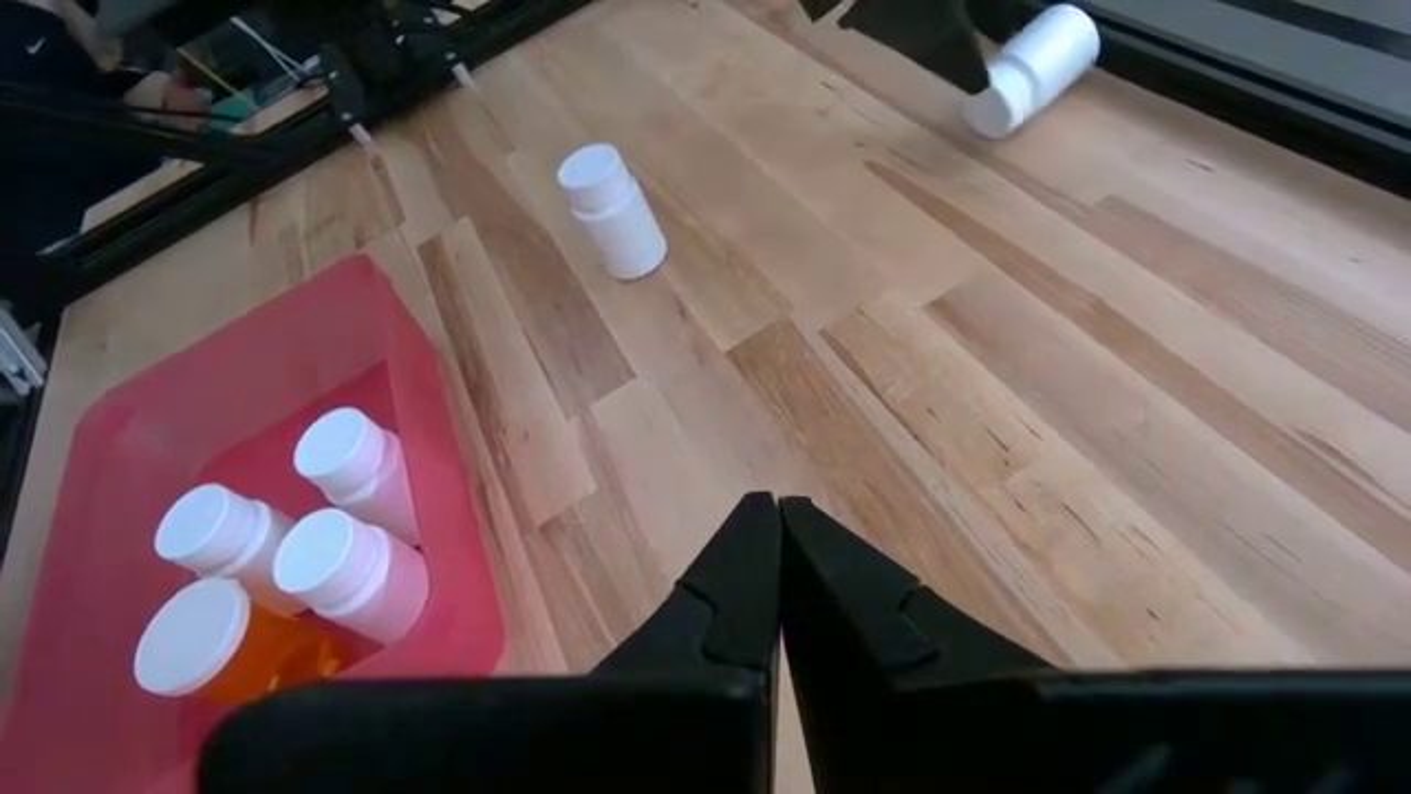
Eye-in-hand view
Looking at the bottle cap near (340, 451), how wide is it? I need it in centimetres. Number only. 3.4
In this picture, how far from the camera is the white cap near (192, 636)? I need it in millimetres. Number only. 277
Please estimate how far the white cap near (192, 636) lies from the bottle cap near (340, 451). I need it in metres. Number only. 0.088
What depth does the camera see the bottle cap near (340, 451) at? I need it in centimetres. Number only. 30.6
